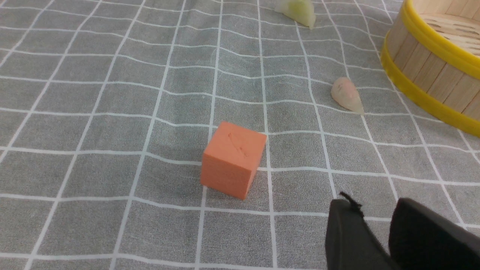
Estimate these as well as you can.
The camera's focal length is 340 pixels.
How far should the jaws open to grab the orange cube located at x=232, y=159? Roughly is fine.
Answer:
Roughly 35 mm.
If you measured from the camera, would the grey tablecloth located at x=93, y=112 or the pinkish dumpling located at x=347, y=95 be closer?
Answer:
Going with the grey tablecloth.
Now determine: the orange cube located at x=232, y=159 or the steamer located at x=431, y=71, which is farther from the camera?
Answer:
I think the steamer.
